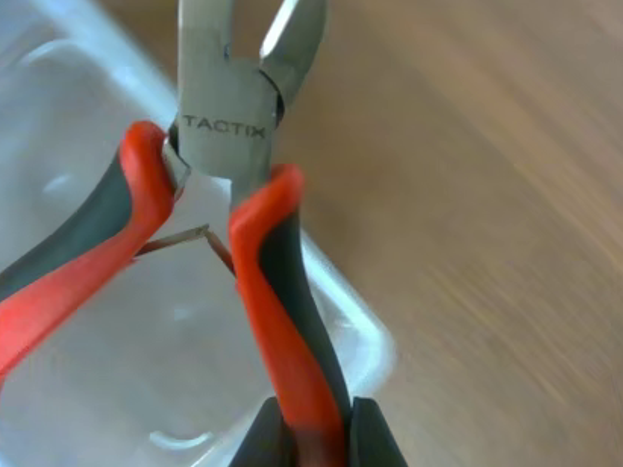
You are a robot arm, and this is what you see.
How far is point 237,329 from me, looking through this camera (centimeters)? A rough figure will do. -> Close to 34 centimeters.
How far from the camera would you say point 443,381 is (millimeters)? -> I'd estimate 342 millimeters.
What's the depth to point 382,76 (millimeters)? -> Around 348 millimeters.
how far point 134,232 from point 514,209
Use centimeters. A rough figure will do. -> Around 31 centimeters.
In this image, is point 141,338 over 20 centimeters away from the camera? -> yes
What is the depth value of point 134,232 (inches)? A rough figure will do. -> Roughly 3 inches.
